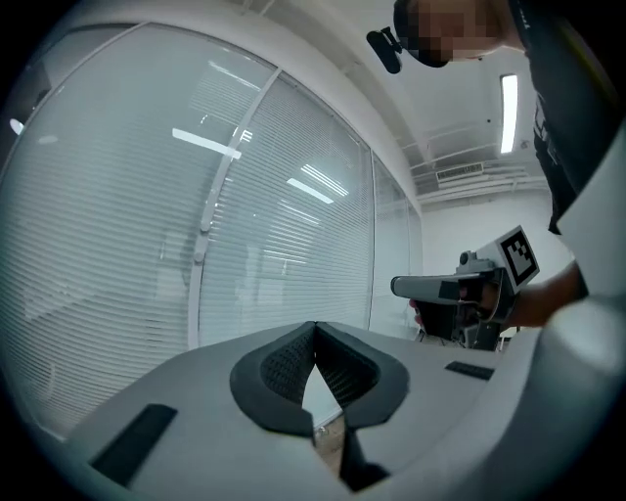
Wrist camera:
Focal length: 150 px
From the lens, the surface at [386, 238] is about 4.5 feet away.
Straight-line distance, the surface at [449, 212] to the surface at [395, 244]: 7.9 feet.
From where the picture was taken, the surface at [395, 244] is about 5.0 feet away.
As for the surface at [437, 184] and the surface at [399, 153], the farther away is the surface at [437, 184].
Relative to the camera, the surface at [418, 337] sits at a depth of 7.4 feet.
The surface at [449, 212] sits 8.3 feet from the camera.
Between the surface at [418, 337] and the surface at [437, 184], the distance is 10.8 feet.
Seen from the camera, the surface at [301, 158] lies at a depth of 2.4 feet.
